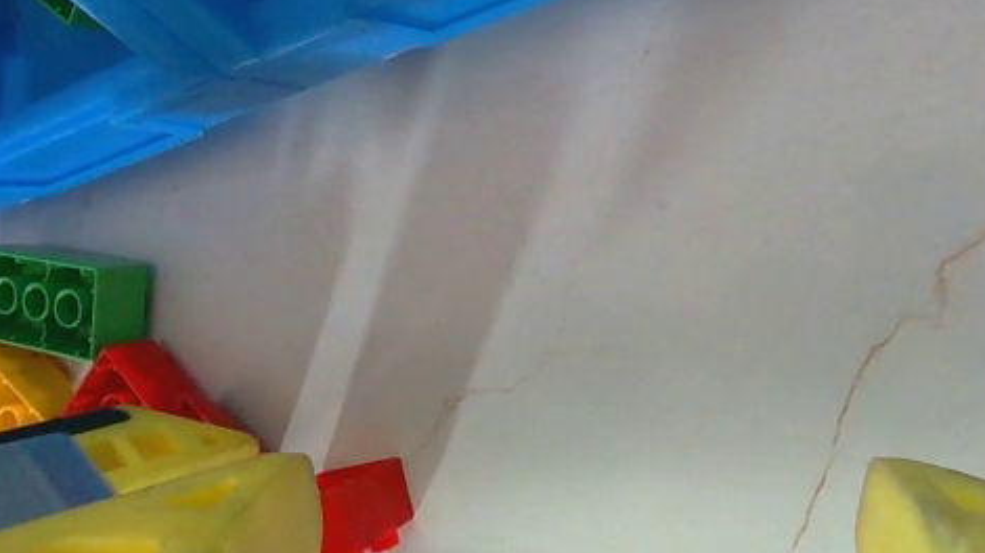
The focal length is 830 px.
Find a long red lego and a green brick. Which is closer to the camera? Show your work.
Long red lego: at (365, 499), depth ≈ 23.4 cm
Green brick: at (68, 304), depth ≈ 27.6 cm
Compare the depths: 23.4 < 27.6
Closer to the camera: long red lego
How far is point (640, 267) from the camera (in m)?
0.221
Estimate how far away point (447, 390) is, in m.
0.243
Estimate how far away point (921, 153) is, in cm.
19.6
